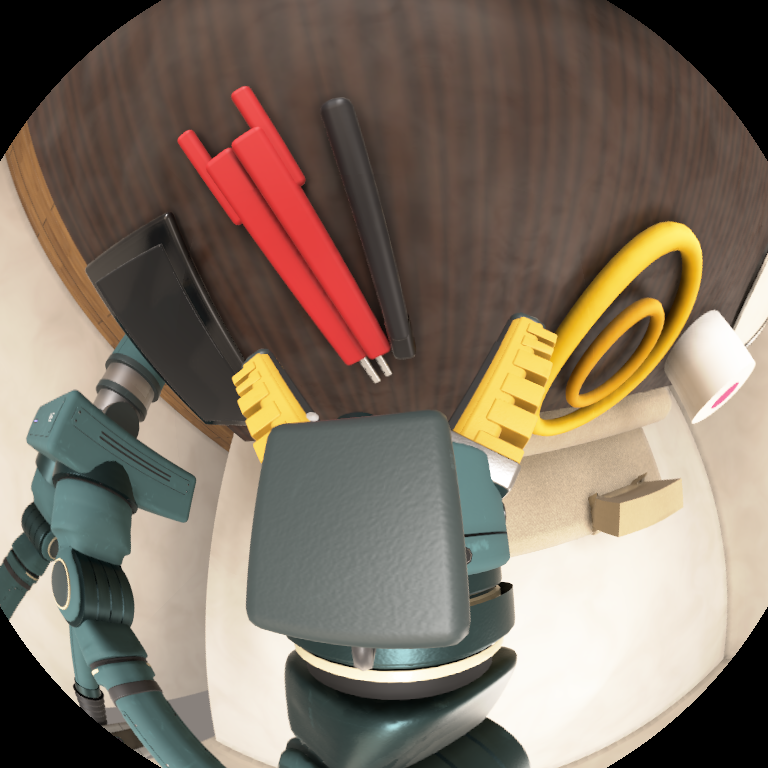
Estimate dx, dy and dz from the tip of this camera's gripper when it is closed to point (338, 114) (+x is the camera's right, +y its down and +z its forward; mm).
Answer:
(-25, -118, -46)

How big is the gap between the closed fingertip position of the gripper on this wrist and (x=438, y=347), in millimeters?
120

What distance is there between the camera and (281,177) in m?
0.112

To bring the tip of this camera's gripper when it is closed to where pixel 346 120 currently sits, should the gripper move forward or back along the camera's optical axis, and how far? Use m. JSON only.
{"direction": "back", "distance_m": 0.042}

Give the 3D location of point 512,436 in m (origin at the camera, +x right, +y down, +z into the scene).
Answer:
(0.041, 0.017, 0.077)

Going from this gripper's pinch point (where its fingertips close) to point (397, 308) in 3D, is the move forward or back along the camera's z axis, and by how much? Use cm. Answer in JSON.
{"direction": "forward", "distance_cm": 5.5}

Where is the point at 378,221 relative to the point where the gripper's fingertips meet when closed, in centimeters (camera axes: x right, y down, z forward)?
(-0.6, -7.8, 0.6)

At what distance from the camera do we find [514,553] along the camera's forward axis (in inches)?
34.08

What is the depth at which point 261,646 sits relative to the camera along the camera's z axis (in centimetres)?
83.8

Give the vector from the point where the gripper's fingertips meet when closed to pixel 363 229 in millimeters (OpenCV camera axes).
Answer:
(-15, -74, 10)

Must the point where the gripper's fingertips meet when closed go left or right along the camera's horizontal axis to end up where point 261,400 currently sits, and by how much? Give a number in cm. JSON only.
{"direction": "left", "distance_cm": 5.3}

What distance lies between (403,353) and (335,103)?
0.187 metres

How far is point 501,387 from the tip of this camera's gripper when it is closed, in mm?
60

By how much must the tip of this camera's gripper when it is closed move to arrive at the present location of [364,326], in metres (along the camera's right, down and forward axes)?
(-0.018, -0.028, 0.073)

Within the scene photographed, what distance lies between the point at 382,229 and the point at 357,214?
18 millimetres

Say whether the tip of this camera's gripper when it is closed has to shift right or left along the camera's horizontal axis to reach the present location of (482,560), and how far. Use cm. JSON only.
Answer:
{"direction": "right", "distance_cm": 1.9}

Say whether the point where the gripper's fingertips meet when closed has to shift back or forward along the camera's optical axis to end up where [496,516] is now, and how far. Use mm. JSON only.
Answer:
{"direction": "back", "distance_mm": 71}

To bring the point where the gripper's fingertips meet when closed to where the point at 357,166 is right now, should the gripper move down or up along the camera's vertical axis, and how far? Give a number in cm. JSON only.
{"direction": "up", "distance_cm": 9.9}

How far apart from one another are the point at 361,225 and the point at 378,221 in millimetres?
10

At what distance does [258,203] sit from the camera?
0.404 feet
